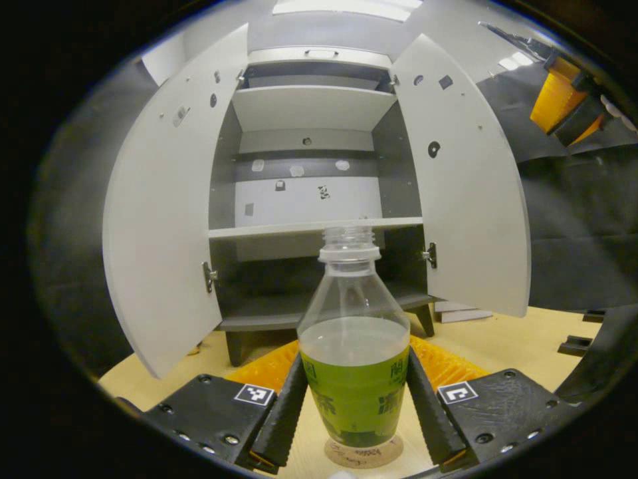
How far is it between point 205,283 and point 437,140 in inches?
20.86

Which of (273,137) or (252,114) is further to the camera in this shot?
(273,137)

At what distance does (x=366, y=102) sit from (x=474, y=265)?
58.2 cm

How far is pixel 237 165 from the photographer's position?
634 millimetres

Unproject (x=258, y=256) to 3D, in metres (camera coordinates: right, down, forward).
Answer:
(-0.177, 0.055, 0.601)

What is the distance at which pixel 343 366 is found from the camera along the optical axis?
79 millimetres

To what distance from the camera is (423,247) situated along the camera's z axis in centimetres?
43.3

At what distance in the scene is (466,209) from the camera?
0.29m

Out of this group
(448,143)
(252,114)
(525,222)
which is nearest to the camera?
(525,222)

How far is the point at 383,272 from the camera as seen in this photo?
0.65 meters

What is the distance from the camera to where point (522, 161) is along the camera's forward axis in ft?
1.85

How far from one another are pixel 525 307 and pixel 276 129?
2.822 ft

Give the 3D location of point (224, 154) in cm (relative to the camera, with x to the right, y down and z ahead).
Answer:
(-26.1, -25.1, 48.3)

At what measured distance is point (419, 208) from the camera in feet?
1.47

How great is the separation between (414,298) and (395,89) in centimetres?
64.0

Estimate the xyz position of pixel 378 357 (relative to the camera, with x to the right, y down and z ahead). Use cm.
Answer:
(2.4, 6.1, 7.9)

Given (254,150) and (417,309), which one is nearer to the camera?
(417,309)

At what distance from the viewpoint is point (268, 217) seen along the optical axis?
25.43 inches

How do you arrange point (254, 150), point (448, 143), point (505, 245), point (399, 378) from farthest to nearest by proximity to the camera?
1. point (254, 150)
2. point (448, 143)
3. point (505, 245)
4. point (399, 378)

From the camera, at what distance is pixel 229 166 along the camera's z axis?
1.797 feet

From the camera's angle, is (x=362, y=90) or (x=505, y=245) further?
(x=362, y=90)

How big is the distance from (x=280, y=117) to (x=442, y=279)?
70.0 cm

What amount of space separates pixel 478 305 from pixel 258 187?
2.200 feet
